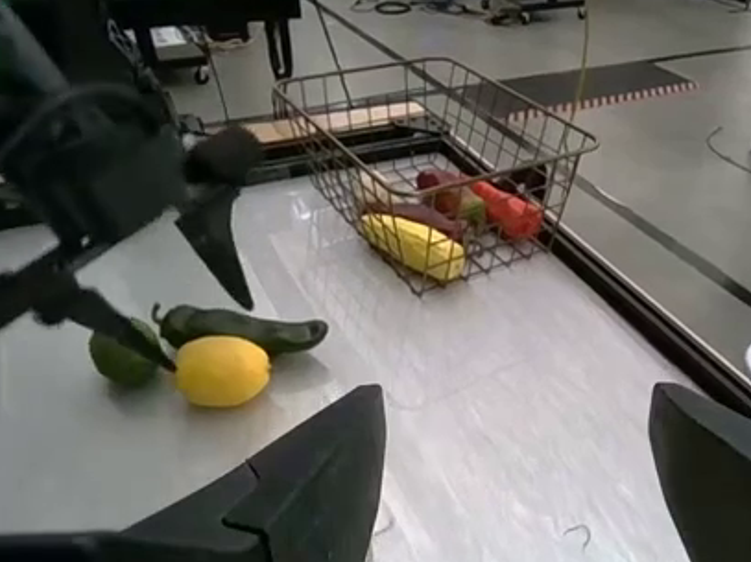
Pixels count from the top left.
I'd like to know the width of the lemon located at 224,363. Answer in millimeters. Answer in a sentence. To fit around the lemon located at 224,363, the fingers should spread 61 millimeters.
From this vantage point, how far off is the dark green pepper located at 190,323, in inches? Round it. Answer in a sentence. Seen from the camera, the dark green pepper located at 190,323 lies at a depth of 18 inches.
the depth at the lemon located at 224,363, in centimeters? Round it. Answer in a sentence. In camera coordinates, the lemon located at 224,363 has a depth of 42 centimeters.
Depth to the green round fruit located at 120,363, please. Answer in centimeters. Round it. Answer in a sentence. The camera sees the green round fruit located at 120,363 at a depth of 43 centimeters.
